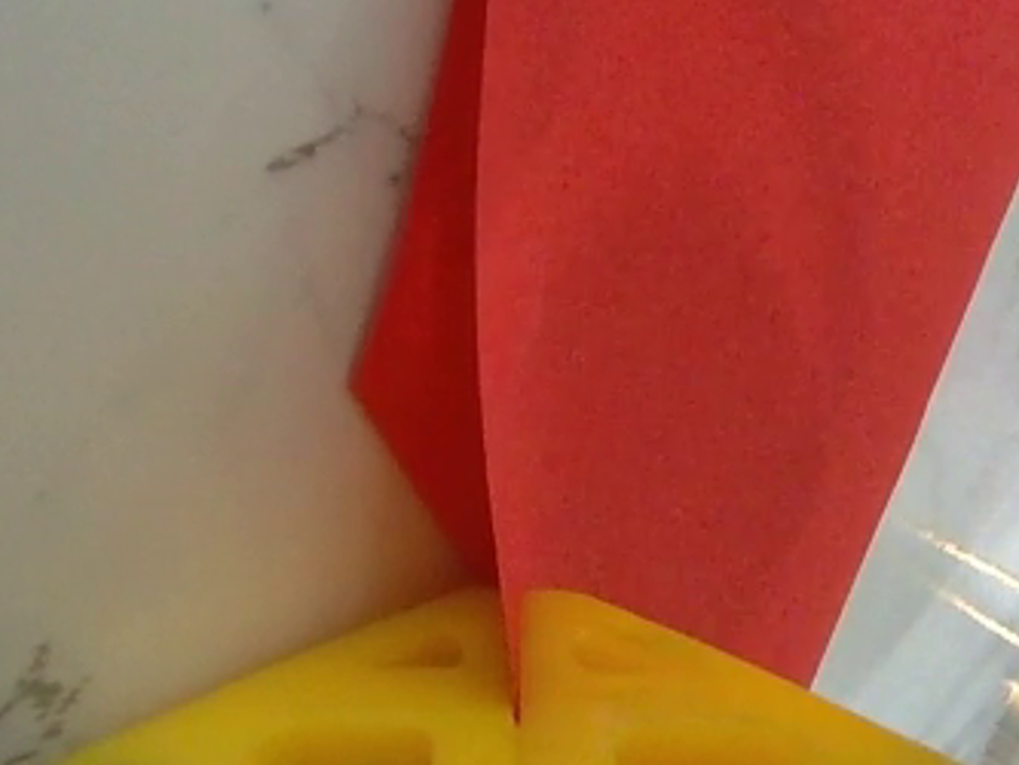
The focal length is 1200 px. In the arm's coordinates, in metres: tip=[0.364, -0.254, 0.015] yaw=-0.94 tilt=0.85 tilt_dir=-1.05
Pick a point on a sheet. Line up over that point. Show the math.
Sheet: pixel (818, 13)
Where the gripper would land: (484, 630)
Gap right in the picture ≈ 0.038 m
Gap up in the picture ≈ 0.042 m
Picture right, in the arm's axes = (cos(yaw), sin(yaw)) = (cos(-0.94), sin(-0.94)) = (0.590, -0.808)
Picture up, in the arm's axes = (-sin(yaw), cos(yaw)) = (0.808, 0.590)
Move = gap right × picture right + gap up × picture up = 0.038 × (0.590, -0.808) + 0.042 × (0.808, 0.590) = (0.056, -0.006) m
Goal = tip + move = (0.364, -0.254) + (0.056, -0.006) = (0.420, -0.260) m
Length of the move = √(0.056² + (-0.006)²) = 0.056 m
Lined up already (within 0.02 m)? 0.056 ≥ 0.02, so no
